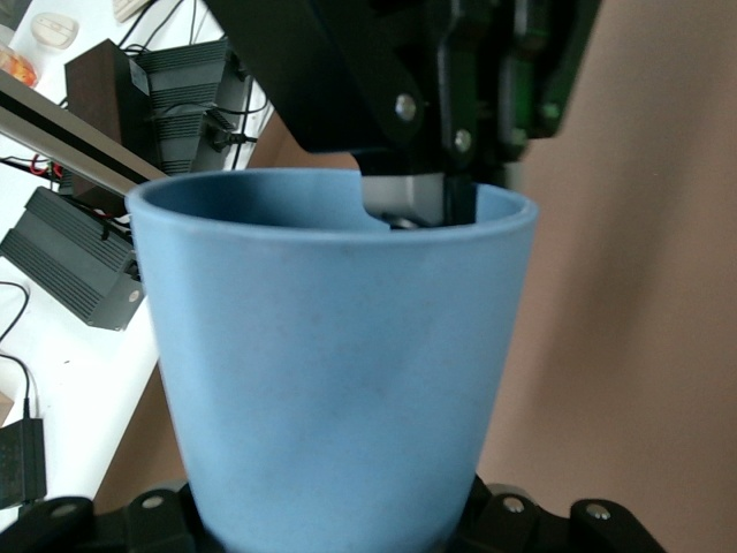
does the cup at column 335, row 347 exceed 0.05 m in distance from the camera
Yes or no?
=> Yes.
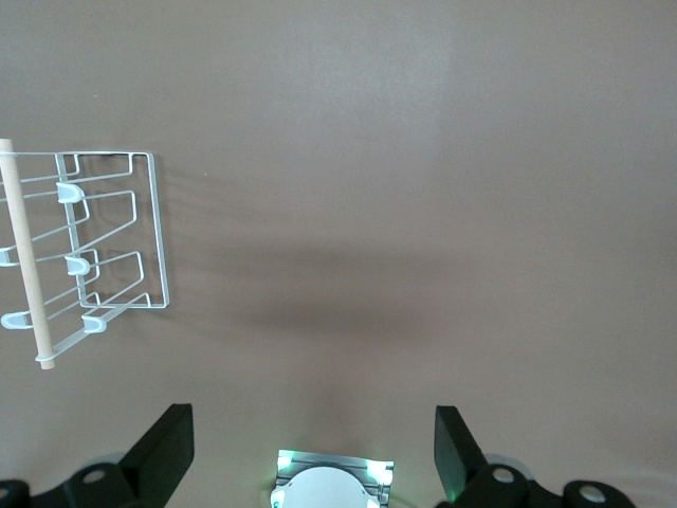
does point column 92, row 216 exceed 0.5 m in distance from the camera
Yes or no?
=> Yes.
